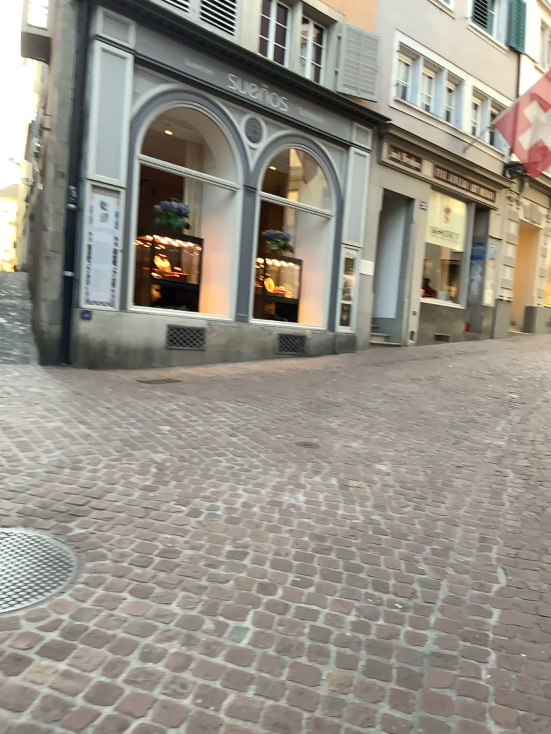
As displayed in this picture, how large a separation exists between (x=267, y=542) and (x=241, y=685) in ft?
3.29

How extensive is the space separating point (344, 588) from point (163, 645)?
83 cm

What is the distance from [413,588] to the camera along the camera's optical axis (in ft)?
8.57

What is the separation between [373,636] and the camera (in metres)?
2.23

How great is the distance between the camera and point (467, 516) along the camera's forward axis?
344cm

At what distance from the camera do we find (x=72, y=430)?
4230 millimetres

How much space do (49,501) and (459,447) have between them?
314 cm

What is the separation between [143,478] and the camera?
138 inches

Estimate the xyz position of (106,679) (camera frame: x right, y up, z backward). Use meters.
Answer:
(-0.51, -0.97, -1.86)

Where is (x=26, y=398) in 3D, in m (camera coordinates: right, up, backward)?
(-1.99, -0.32, -4.93)

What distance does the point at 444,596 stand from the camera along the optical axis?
8.39ft

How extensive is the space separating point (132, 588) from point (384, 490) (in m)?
1.83

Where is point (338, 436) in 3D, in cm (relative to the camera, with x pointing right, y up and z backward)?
(51, -61, -485)

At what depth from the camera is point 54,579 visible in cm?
238

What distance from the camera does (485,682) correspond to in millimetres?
2029

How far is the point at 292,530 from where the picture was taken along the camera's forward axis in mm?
3041

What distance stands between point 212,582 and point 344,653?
0.63m
